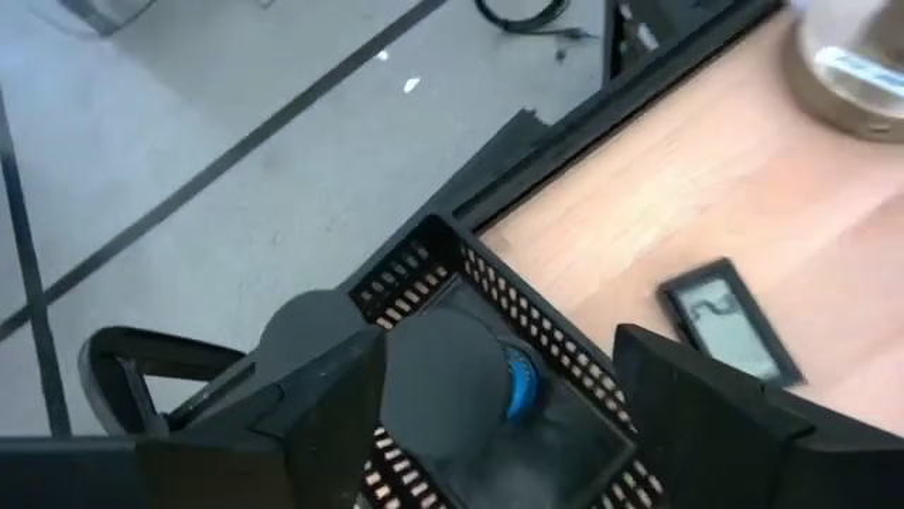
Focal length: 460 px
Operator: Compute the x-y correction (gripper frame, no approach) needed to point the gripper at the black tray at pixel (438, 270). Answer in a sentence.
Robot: It's 20mm left and 34mm down in the gripper's frame.
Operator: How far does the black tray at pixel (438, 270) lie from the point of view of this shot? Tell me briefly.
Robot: About 245mm from the camera.
